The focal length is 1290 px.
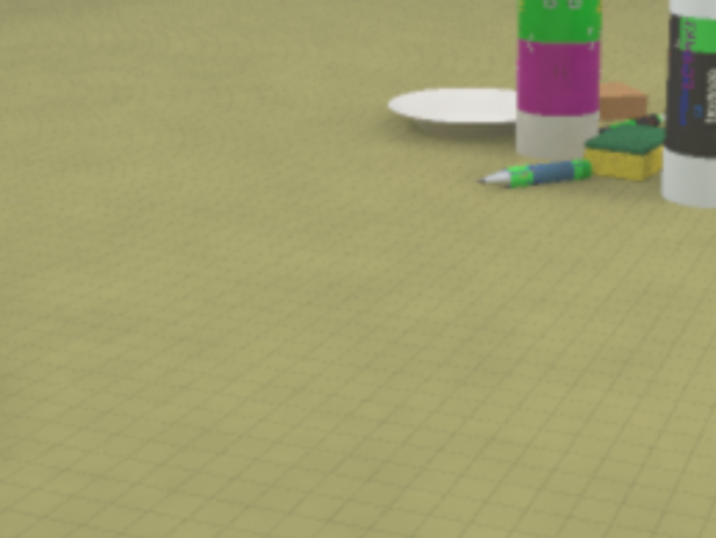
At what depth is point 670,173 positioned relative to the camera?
1006 mm

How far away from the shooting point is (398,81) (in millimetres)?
1495

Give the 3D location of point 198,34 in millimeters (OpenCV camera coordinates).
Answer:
(-219, -326, 1828)

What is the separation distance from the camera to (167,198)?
3.431 feet

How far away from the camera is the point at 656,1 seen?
7.178ft

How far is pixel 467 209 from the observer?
1.001 meters

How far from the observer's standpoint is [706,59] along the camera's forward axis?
0.954 meters

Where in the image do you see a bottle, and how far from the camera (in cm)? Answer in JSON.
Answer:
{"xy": [559, 9], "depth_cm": 109.6}

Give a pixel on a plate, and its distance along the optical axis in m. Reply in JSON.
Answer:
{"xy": [462, 109], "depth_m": 1.317}

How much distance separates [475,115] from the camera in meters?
1.303

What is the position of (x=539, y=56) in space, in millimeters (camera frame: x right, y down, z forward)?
(157, -186, 1116)

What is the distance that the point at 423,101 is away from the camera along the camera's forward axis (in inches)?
51.72
